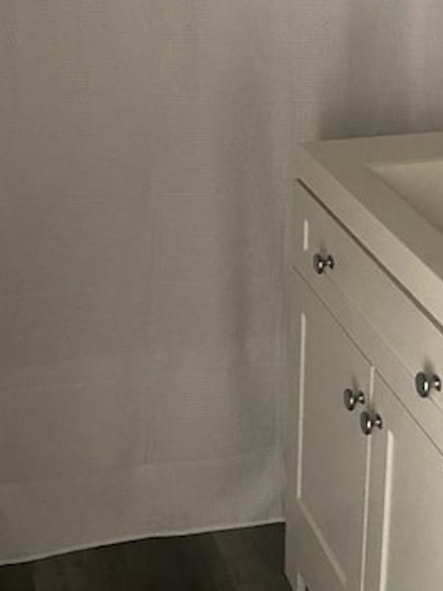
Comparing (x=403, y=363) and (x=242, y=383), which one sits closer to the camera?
(x=403, y=363)

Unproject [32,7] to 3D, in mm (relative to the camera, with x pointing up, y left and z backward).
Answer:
(482, 318, -1947)

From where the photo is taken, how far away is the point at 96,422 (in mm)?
2303

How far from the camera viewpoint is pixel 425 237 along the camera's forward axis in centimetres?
157

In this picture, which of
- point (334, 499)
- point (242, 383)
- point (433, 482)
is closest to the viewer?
point (433, 482)

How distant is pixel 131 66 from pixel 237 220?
36 centimetres

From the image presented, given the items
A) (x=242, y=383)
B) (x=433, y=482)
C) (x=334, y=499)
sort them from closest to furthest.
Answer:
(x=433, y=482) < (x=334, y=499) < (x=242, y=383)

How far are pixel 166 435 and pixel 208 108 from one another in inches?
25.8

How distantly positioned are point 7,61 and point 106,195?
0.30m

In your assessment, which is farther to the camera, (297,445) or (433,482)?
(297,445)

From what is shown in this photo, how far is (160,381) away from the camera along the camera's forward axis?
7.55ft

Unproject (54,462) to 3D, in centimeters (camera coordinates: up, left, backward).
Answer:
(-31, 32, -231)

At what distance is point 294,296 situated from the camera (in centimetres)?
202

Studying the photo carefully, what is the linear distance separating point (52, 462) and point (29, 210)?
51 centimetres

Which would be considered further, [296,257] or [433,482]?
[296,257]

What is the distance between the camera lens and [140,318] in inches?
88.2

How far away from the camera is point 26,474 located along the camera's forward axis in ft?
7.55

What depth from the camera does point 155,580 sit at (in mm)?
2286

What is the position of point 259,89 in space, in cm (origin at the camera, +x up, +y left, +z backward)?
(37, -7, -211)

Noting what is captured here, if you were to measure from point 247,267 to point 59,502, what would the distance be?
578mm

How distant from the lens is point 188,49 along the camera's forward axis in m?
2.05

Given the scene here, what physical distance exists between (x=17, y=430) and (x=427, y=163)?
93 centimetres

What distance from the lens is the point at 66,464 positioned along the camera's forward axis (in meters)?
2.32
